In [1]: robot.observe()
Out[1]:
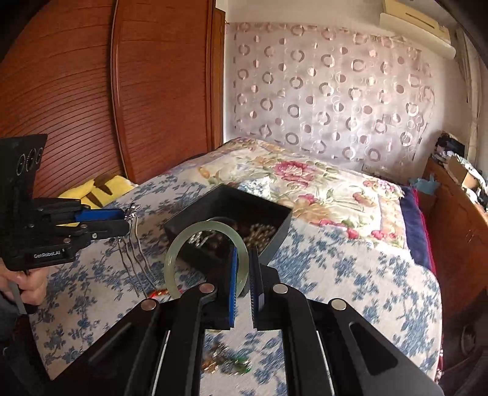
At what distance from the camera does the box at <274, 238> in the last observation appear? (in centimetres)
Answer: 21.9 cm
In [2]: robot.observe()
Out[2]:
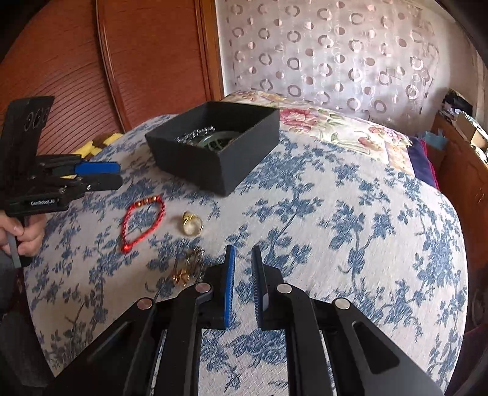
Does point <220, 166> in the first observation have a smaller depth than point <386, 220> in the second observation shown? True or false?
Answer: false
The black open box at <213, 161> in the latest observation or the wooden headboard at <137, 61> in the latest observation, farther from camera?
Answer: the wooden headboard
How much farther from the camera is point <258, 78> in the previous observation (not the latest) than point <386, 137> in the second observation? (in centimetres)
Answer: 91.3 cm
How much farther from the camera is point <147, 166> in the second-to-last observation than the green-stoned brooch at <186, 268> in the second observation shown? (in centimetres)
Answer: 80.9 cm
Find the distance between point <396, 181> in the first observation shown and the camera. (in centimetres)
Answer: 154.3 cm
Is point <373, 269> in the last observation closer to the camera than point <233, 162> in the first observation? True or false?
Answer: true
